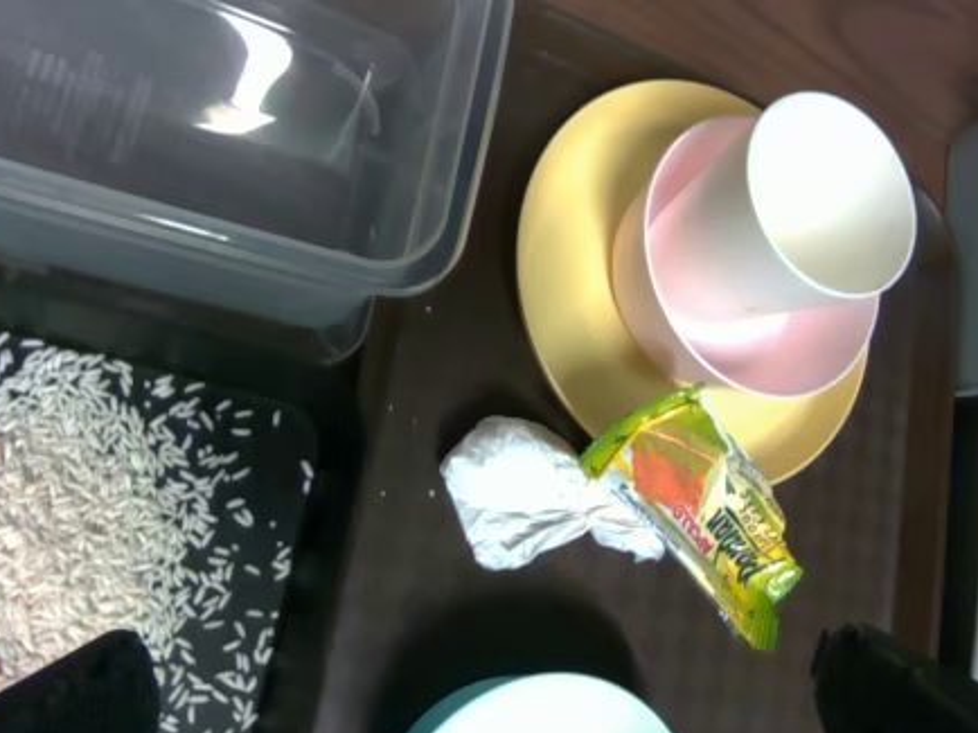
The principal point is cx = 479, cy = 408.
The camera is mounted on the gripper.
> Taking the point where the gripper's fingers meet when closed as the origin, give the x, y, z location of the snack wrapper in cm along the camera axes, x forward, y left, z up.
[18.2, -7.2, 1.4]
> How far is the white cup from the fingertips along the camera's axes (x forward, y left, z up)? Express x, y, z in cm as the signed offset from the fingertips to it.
[16.9, -11.0, 9.6]
